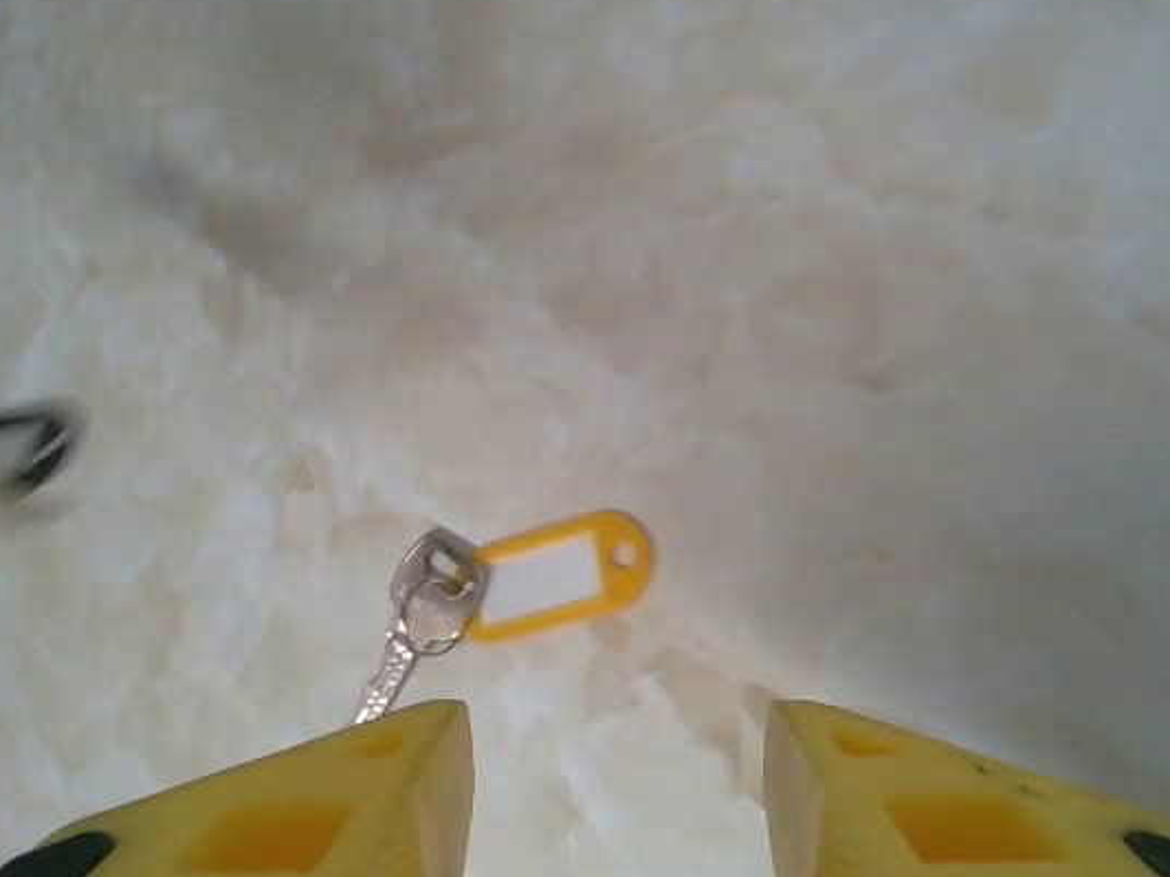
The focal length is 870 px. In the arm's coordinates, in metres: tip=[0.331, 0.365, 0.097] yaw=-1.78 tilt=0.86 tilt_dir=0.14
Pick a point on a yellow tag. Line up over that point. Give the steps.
Yellow tag: pixel (577, 570)
Going straight down, the gripper lands at: (780, 730)
Error right in the image ≈ -0.043 m
Error up in the image ≈ 0.034 m
Image right, in the arm's axes = (cos(yaw), sin(yaw)) = (cos(-1.78), sin(-1.78)) = (-0.208, -0.978)
Image up, in the arm's axes = (-sin(yaw), cos(yaw)) = (0.978, -0.208)
Move = error right · image right + error up · image up = -0.043 · (-0.208, -0.978) + 0.034 · (0.978, -0.208) = (0.042, 0.035) m
Target = tip + move = (0.331, 0.365) + (0.042, 0.035) = (0.373, 0.400) m
Distance to move = √(0.042² + 0.035²) = 0.055 m
Already lined up (within 0.02 m)? 0.055 ≥ 0.02, so no
